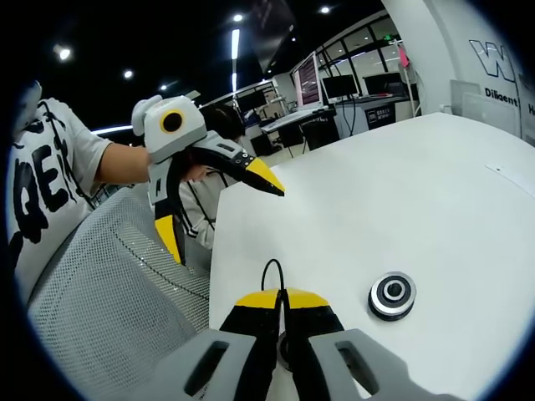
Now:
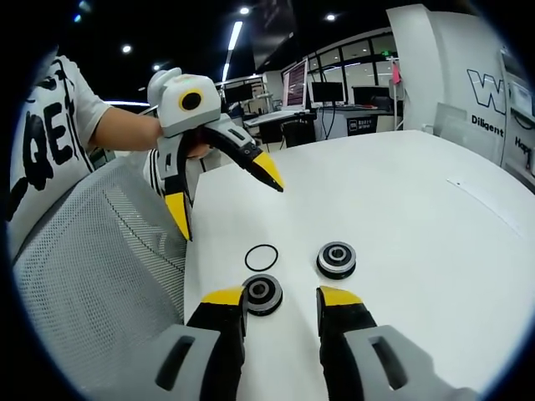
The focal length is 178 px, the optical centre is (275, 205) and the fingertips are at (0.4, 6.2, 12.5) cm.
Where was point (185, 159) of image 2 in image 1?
[178, 182]
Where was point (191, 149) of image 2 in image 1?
[187, 170]
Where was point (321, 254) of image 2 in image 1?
[374, 290]
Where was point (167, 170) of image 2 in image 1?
[158, 196]
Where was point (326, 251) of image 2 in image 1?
[380, 286]
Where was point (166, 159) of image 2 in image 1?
[157, 185]
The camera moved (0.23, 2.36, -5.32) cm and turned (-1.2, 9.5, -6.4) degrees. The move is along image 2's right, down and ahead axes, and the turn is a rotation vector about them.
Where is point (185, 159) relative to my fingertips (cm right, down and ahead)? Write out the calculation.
Match in image 1: (178, 182)
Lens distortion: too large to triangulate
Estimated depth ~ 18.8 cm
Right of the camera ~ -10.8 cm
Down from the camera ~ -5.5 cm
From the fingertips = (right, down, depth) - fingertips = (-10.8, -5.5, 18.8) - (0.4, 6.2, 12.5) = (-11.2, -11.7, 6.3) cm
Between the fingers? no
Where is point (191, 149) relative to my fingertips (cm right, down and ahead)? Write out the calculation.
Match in image 1: (187, 170)
Lens distortion: too large to triangulate
Estimated depth ~ 21.6 cm
Right of the camera ~ -11.6 cm
Down from the camera ~ -7.8 cm
From the fingertips = (right, down, depth) - fingertips = (-11.6, -7.8, 21.6) - (0.4, 6.2, 12.5) = (-12.0, -14.0, 9.1) cm
Between the fingers? no
